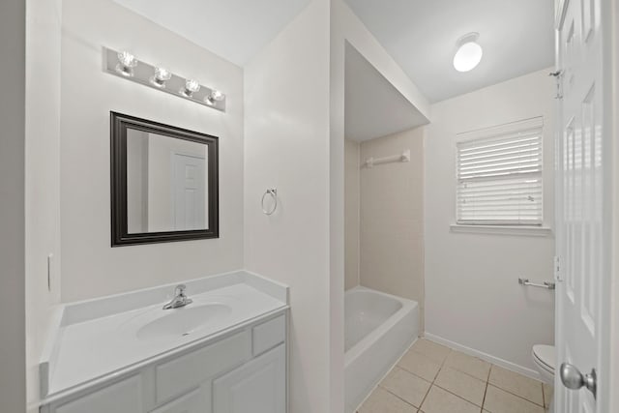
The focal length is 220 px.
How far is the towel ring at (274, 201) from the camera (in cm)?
152.8
